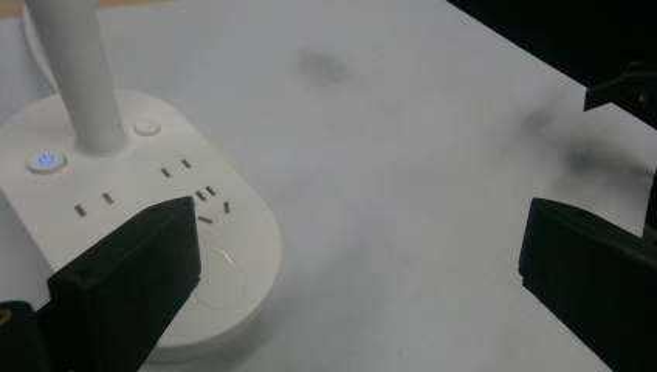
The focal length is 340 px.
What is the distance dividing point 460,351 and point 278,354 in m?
0.112

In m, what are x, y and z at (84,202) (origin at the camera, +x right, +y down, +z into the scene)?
(-0.120, 0.008, 0.164)

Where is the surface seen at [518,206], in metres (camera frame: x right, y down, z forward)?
(0.174, 0.020, 0.303)

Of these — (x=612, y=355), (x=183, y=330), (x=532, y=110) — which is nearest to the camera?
(x=612, y=355)

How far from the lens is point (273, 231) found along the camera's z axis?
18.2cm

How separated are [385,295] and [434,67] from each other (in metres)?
0.323

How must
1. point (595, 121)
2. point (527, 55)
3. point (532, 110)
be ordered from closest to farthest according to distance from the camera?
point (532, 110) < point (595, 121) < point (527, 55)

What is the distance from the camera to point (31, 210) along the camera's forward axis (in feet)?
0.511

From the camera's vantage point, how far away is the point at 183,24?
13.17 inches

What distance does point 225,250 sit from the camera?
0.169 meters

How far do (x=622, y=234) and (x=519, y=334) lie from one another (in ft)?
0.629

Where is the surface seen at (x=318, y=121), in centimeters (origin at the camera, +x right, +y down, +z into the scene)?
(-0.8, -5.6, 29.8)

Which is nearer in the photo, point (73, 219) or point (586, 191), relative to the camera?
point (73, 219)

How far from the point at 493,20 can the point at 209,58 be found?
584 mm

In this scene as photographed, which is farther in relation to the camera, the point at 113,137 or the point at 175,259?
the point at 113,137

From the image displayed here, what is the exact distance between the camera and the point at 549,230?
0.255ft

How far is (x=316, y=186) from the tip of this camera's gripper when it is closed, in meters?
0.141

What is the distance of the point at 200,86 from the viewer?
0.934ft

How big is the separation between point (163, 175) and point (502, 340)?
0.233 metres

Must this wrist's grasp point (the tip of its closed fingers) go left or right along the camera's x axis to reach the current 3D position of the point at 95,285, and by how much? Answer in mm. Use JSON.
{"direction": "left", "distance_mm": 49}

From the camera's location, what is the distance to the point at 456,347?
204 mm

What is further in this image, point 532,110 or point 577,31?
point 577,31

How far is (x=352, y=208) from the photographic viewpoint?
0.816 ft

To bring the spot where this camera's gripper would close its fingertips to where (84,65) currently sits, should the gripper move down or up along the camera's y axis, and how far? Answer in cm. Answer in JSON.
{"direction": "up", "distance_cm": 5.9}

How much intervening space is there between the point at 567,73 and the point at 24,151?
2.532ft

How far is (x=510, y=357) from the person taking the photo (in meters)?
0.210

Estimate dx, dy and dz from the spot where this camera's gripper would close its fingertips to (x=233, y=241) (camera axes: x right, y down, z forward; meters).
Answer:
(-0.059, 0.022, 0.060)
